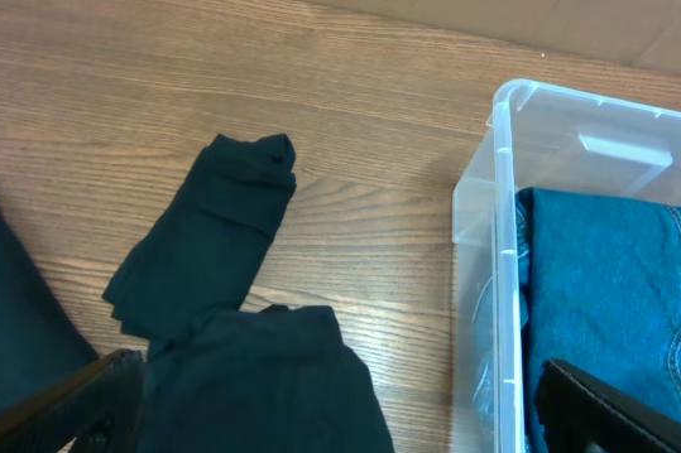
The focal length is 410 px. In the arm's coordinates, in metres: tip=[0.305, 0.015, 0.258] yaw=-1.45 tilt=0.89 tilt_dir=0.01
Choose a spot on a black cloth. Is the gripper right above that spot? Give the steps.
Black cloth: at (10, 347)
Going straight down, the gripper lands at: (293, 399)
Offset right in the picture ≈ -0.197 m
Offset up in the picture ≈ 0.030 m
Picture right, in the arm's axes = (cos(yaw), sin(yaw)) = (cos(-1.45), sin(-1.45)) = (0.121, -0.993)
Picture up, in the arm's axes = (-sin(yaw), cos(yaw)) = (0.993, 0.121)
Move = offset right × picture right + offset up × picture up = -0.197 × (0.121, -0.993) + 0.030 × (0.993, 0.121) = (0.006, 0.199) m
Goal = tip + move = (0.305, 0.015) + (0.006, 0.199) = (0.311, 0.214) m
Distance to move = √(0.006² + 0.199²) = 0.199 m
Lined up (within 0.02 m)? 0.199 ≥ 0.02, so no
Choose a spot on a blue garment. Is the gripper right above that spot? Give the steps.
Blue garment: at (628, 283)
Going straight down, the gripper lands at: (293, 399)
Offset right in the picture ≈ 0.274 m
Offset up in the picture ≈ 0.093 m
Picture right, in the arm's axes = (cos(yaw), sin(yaw)) = (cos(-1.45), sin(-1.45)) = (0.121, -0.993)
Picture up, in the arm's axes = (-sin(yaw), cos(yaw)) = (0.993, 0.121)
Move = offset right × picture right + offset up × picture up = 0.274 × (0.121, -0.993) + 0.093 × (0.993, 0.121) = (0.126, -0.261) m
Goal = tip + move = (0.305, 0.015) + (0.126, -0.261) = (0.431, -0.246) m
Distance to move = √(0.126² + (-0.261)²) = 0.290 m
Lined up (within 0.02 m)? 0.290 ≥ 0.02, so no
